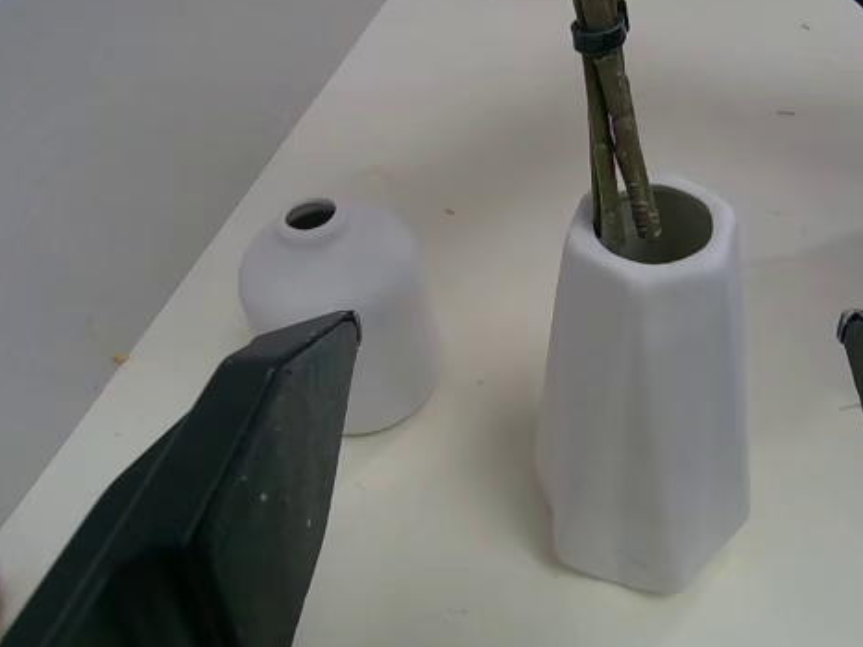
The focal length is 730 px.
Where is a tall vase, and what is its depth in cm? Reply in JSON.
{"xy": [642, 431], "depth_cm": 19.8}
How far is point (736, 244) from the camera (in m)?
0.18
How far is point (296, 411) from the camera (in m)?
0.08
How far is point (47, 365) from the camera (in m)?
0.35
